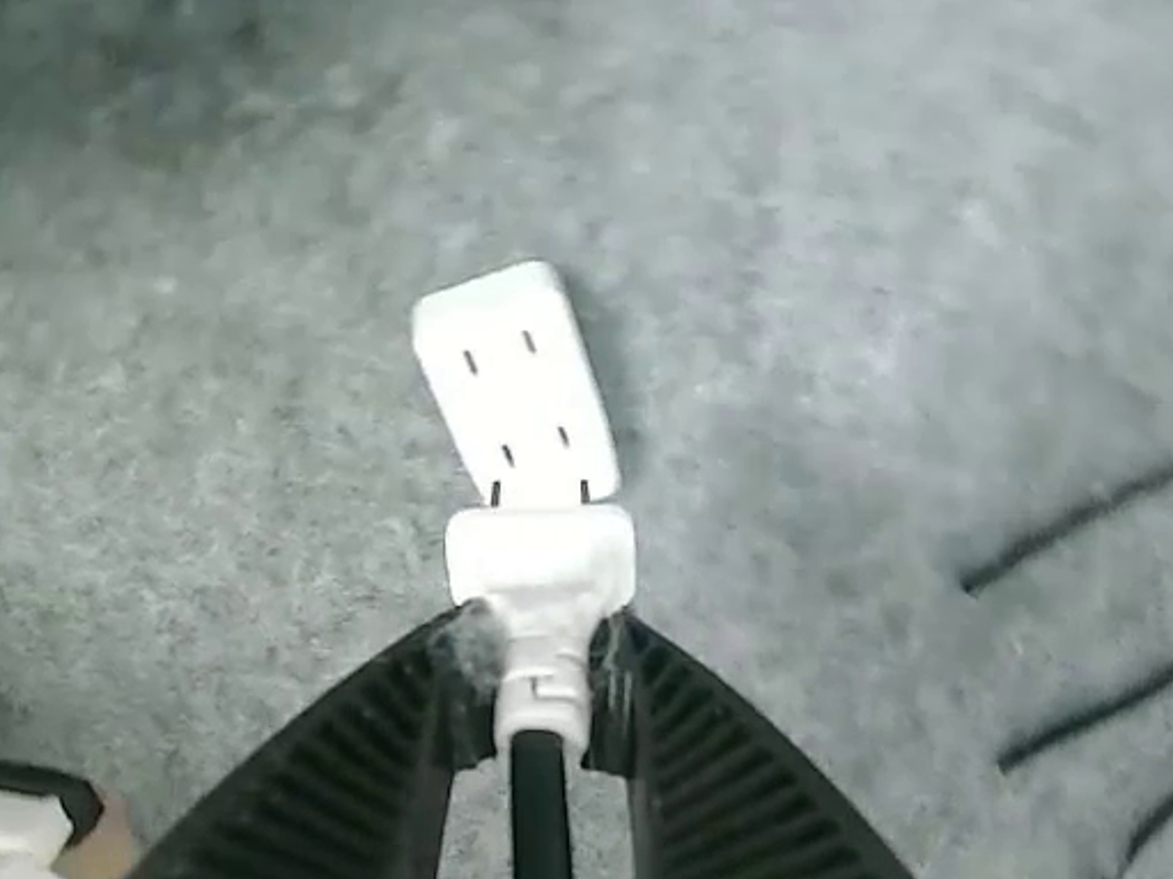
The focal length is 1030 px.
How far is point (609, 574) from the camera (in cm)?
13.0
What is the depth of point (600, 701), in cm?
11.9
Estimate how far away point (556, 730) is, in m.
0.114
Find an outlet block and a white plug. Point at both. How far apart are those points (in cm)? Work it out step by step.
Outlet block: pixel (517, 386), depth ≈ 20.5 cm
White plug: pixel (538, 558), depth ≈ 12.8 cm
Gap in the image plane ≈ 3.0 cm
Depth gap = 20.5 − 12.8 = 7.7 cm
Straight-line distance = √(gap in the image plane² + depth gap²) = √(3.0² + 7.7²) = 8.3 cm
